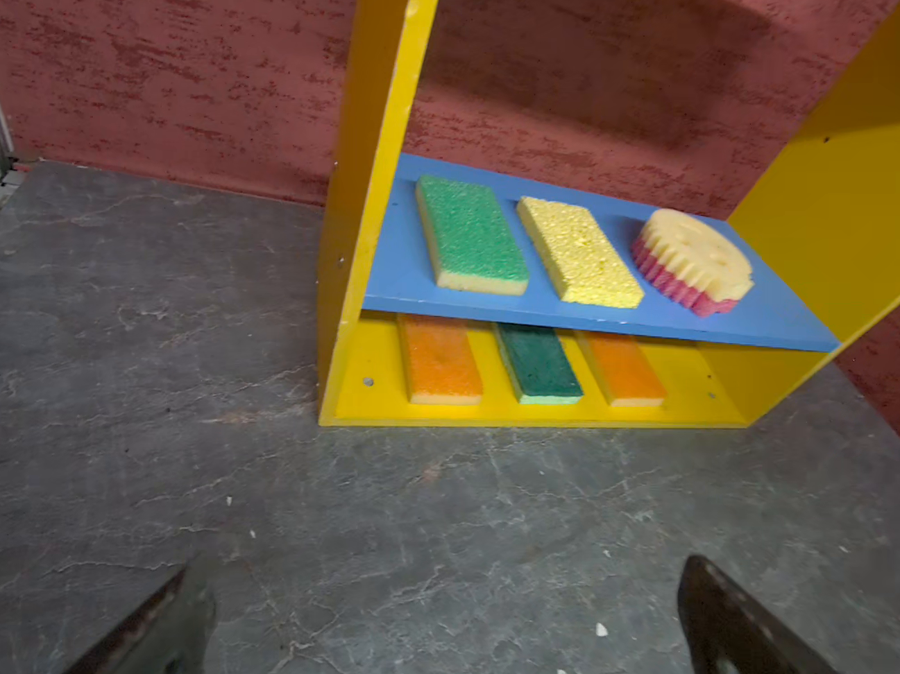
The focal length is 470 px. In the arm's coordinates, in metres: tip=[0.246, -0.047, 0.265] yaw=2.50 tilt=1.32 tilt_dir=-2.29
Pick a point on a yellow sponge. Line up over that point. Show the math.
Yellow sponge: pixel (587, 270)
Where the gripper would land: below the image
Gap right in the image: about 0.154 m
Gap up in the image: about 0.275 m
Image right, in the arm's axes = (cos(yaw), sin(yaw)) = (cos(2.50), sin(2.50)) = (-0.801, 0.598)
Image up, in the arm's axes = (-sin(yaw), cos(yaw)) = (-0.598, -0.801)
Move = gap right * image right + gap up * image up = 0.154 * (-0.801, 0.598) + 0.275 * (-0.598, -0.801) = (-0.288, -0.128) m
New position = tip + move = (0.246, -0.047) + (-0.288, -0.128) = (-0.042, -0.175) m
Distance to move = sqrt((-0.288)^2 + (-0.128)^2) = 0.315 m
Lined up to begin with (within 0.02 m)? 0.315 >= 0.02, so no
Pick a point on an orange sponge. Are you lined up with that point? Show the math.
Orange sponge: pixel (444, 380)
Where the gripper would land: below the image
Gap right in the image: about 0.072 m
Gap up in the image: about 0.249 m
Image right, in the arm's axes = (cos(yaw), sin(yaw)) = (cos(2.50), sin(2.50)) = (-0.801, 0.598)
Image up, in the arm's axes = (-sin(yaw), cos(yaw)) = (-0.598, -0.801)
Move = gap right * image right + gap up * image up = 0.072 * (-0.801, 0.598) + 0.249 * (-0.598, -0.801) = (-0.207, -0.156) m
New position = tip + move = (0.246, -0.047) + (-0.207, -0.156) = (0.039, -0.203) m
Distance to move = sqrt((-0.207)^2 + (-0.156)^2) = 0.259 m
Lined up (within 0.02 m)? 0.259 >= 0.02, so no
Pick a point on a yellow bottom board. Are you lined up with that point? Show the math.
Yellow bottom board: pixel (375, 397)
Where the gripper would land: below the image
Gap right in the image: about 0.014 m
Gap up in the image: about 0.232 m
Image right, in the arm's axes = (cos(yaw), sin(yaw)) = (cos(2.50), sin(2.50)) = (-0.801, 0.598)
Image up, in the arm's axes = (-sin(yaw), cos(yaw)) = (-0.598, -0.801)
Move = gap right * image right + gap up * image up = 0.014 * (-0.801, 0.598) + 0.232 * (-0.598, -0.801) = (-0.150, -0.177) m
New position = tip + move = (0.246, -0.047) + (-0.150, -0.177) = (0.096, -0.224) m
Distance to move = sqrt((-0.150)^2 + (-0.177)^2) = 0.232 m
Lined up (within 0.02 m)? 0.232 >= 0.02, so no
